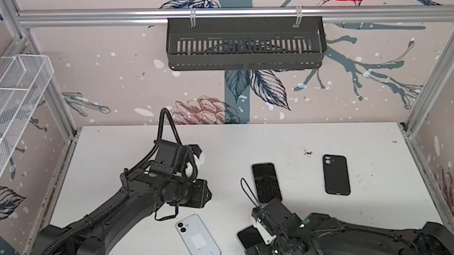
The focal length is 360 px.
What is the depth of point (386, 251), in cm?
52.1
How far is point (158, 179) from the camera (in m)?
0.676
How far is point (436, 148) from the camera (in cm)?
112.7
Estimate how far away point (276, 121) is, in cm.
125.8
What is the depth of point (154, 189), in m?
0.645
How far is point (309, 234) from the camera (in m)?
0.655
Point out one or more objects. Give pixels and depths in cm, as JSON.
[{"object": "pink phone case", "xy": [268, 189], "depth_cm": 107.8}, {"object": "horizontal aluminium rail", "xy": [249, 13], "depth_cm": 96.2}]
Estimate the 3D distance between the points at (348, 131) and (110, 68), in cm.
81.6
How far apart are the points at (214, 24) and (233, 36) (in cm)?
6.0
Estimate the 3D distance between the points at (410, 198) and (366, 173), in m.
0.142
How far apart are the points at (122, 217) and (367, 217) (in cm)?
71.8
